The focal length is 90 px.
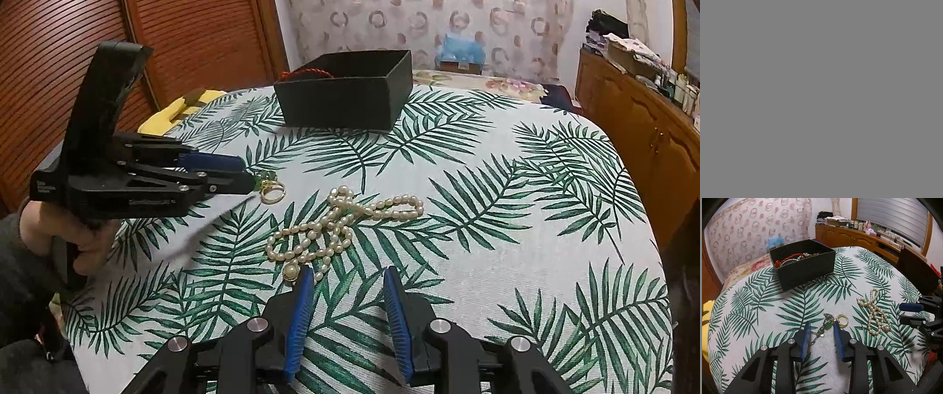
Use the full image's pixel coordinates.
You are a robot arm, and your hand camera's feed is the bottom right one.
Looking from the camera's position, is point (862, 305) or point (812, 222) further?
point (812, 222)

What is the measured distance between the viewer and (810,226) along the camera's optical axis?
5.319 ft

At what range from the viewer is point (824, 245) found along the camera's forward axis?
196 mm

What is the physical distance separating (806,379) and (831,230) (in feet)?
6.400

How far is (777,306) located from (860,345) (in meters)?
0.147

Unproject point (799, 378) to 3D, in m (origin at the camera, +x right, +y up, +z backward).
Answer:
(-0.030, -0.102, -0.086)

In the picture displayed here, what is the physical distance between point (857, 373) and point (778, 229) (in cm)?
216.3

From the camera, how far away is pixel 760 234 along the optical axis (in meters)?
1.159

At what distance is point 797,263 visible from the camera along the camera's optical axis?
14.7 cm

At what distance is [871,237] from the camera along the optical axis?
901mm

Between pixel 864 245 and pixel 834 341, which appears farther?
pixel 864 245

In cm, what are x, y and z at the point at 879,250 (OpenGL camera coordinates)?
(75.0, 66.5, -92.5)

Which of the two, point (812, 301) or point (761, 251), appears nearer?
point (812, 301)

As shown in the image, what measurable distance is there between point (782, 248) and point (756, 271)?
0.111 metres

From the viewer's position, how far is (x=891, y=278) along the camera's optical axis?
8.74 inches

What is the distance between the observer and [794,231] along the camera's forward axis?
150.7 cm

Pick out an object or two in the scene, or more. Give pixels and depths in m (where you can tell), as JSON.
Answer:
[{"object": "gold ring", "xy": [842, 319]}, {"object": "black box", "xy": [805, 273], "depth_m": 0.175}, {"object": "counter", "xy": [875, 270], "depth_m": 0.238}, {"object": "silver chain", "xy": [822, 329]}]

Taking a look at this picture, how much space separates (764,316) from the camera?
0.465 ft
